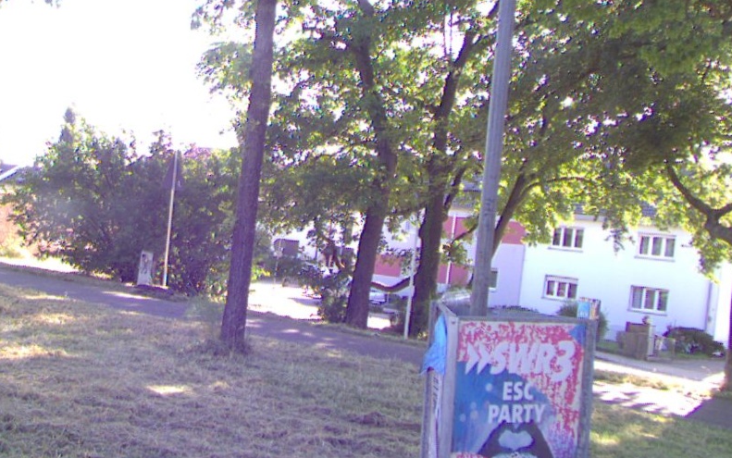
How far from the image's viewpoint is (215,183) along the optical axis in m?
25.6

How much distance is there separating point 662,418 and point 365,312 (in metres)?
12.0

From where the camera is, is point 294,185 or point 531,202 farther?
point 531,202

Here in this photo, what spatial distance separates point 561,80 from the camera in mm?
19854

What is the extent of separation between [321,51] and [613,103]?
293 inches

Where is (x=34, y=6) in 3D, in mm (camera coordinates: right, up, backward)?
(-4202, 2750, -11073)

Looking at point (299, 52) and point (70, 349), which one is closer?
point (70, 349)

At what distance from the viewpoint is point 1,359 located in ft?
24.9

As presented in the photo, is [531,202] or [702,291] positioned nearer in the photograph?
[531,202]

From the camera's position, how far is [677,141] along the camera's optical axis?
57.6 ft

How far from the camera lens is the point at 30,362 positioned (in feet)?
25.1

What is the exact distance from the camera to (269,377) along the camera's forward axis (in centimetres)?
893

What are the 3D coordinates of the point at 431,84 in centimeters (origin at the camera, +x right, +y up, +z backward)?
(174, 402, -2741)

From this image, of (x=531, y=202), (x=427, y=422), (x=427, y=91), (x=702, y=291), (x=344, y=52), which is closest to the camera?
(x=427, y=422)

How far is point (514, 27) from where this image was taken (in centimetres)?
365

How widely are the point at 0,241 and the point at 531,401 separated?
32.0 m

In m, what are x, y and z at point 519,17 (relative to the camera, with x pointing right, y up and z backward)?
(0.54, 0.75, -3.54)

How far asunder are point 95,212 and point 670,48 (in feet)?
51.7

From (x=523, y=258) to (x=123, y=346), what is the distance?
45.8 m

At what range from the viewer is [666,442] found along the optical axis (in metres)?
9.30

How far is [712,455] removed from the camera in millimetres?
9274

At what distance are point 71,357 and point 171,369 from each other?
96 cm

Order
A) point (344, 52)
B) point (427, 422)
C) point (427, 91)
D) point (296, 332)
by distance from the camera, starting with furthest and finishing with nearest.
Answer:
point (427, 91) → point (344, 52) → point (296, 332) → point (427, 422)
